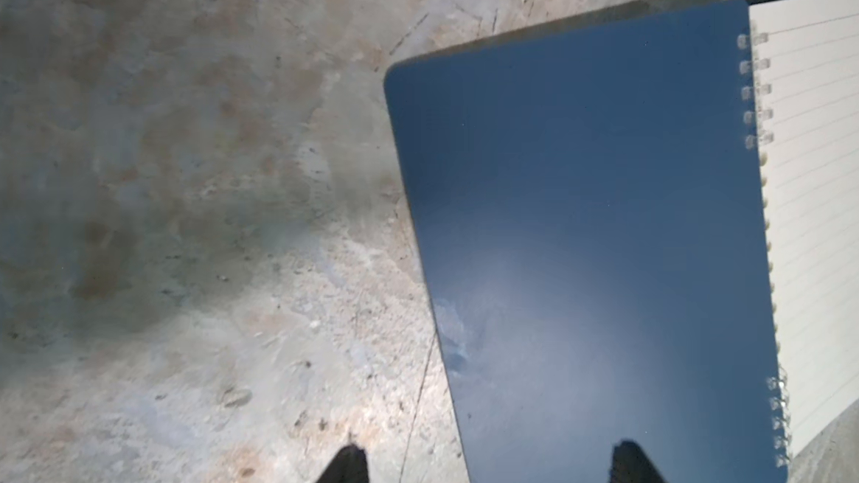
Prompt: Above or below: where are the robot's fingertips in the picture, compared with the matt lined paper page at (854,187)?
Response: Below

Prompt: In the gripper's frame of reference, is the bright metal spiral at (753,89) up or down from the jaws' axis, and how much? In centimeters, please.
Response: Up: 2.3 cm

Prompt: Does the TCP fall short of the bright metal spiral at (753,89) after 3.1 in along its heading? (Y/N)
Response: Y

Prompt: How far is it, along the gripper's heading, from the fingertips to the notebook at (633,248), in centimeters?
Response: Approximately 9.4 cm

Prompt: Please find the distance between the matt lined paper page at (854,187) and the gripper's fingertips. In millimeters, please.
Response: Approximately 262 mm

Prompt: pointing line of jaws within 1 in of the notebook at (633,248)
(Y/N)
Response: N

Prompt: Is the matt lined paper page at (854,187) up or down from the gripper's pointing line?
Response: Down

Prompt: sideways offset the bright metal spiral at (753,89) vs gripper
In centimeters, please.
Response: Right: 11.5 cm

